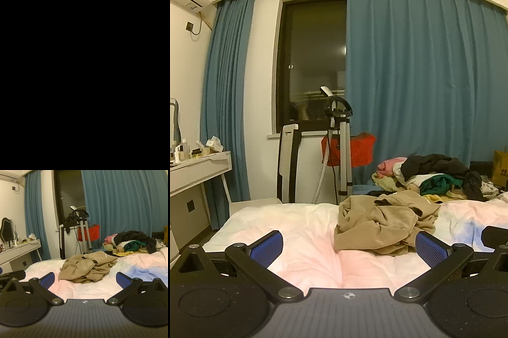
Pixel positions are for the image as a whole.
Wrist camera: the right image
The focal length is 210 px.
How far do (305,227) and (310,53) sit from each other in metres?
1.74

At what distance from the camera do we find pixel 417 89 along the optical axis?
1.52 meters

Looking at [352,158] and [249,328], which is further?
[352,158]

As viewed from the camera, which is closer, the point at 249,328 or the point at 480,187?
the point at 249,328

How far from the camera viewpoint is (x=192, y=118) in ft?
5.03

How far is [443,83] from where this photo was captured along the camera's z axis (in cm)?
149.4

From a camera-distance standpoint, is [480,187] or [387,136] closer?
[480,187]

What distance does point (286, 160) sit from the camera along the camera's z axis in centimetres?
125.6

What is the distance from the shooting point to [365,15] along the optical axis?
1422mm

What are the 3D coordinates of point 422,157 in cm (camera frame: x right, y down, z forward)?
(53.3, -7.8, 125.6)

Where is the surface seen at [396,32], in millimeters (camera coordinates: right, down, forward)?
(462, -1171, 1441)

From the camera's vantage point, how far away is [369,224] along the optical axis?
458 millimetres

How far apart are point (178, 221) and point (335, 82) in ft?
5.92

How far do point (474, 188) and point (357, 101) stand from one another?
41.36 inches

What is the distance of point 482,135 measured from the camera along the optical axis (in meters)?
1.53

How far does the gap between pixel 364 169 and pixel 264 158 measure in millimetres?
894

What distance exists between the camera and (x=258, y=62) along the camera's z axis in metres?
1.66
